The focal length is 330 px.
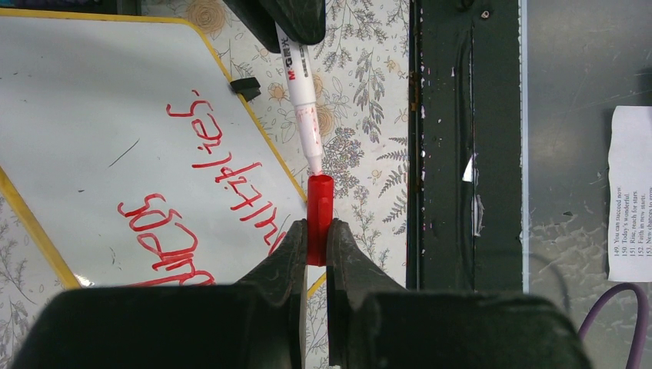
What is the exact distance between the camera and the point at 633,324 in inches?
15.62

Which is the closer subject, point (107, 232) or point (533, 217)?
point (107, 232)

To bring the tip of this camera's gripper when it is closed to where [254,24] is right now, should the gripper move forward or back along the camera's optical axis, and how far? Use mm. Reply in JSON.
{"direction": "back", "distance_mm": 31}

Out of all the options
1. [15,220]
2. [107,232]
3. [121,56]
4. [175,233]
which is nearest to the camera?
[107,232]

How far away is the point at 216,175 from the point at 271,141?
0.103 metres

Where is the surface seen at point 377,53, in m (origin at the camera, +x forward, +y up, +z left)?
(0.384, 0.157, -0.057)

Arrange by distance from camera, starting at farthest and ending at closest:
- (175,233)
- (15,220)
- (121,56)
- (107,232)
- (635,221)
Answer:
(635,221) → (15,220) → (121,56) → (175,233) → (107,232)

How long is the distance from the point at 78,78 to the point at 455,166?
36.9cm

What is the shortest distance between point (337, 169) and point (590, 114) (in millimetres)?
312

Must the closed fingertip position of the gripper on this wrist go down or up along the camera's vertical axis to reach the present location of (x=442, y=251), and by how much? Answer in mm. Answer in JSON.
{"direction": "down", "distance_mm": 56}

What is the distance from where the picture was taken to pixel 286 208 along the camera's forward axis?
33.0 centimetres

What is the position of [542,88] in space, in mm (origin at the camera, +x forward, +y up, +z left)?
(391, 120, -257)

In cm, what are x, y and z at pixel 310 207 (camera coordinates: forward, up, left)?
(13.7, -0.8, 0.7)

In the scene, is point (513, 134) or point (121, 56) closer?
point (121, 56)

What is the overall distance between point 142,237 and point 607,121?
1.667 feet

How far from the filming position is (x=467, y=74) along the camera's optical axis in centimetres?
38.8

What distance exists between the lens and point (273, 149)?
35.1 cm

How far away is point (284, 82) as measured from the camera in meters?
0.378

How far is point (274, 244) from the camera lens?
0.990ft

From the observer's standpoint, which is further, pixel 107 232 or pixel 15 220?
pixel 15 220

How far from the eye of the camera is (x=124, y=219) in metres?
0.224

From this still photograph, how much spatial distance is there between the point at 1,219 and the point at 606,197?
698mm

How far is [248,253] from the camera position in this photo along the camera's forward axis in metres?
0.280

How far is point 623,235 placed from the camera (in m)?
0.393

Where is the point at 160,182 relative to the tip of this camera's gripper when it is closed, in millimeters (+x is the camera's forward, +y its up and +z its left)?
(103, 23, 126)

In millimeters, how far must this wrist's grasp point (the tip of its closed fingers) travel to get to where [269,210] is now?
173

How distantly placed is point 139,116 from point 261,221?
132 millimetres
